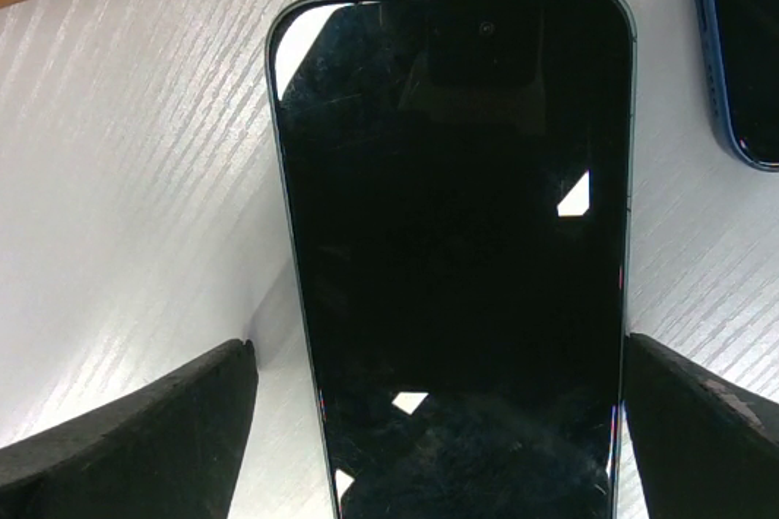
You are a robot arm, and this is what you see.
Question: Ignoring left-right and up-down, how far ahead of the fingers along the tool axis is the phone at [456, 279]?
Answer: 6mm.

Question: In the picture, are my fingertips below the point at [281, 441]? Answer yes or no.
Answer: No.

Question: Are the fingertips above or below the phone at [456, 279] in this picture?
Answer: Below.

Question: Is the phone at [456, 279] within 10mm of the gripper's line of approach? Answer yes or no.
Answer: no

